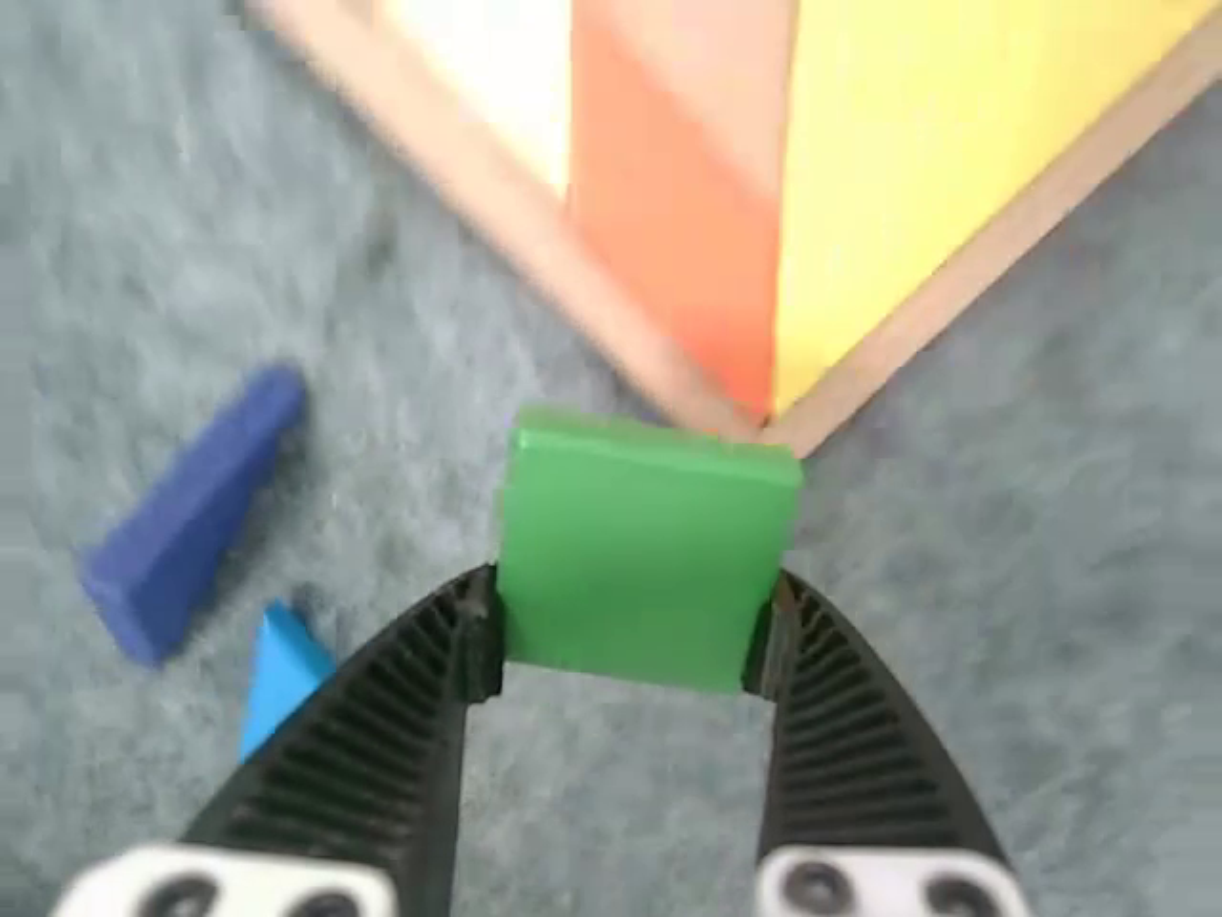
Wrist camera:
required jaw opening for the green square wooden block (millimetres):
38
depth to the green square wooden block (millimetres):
117
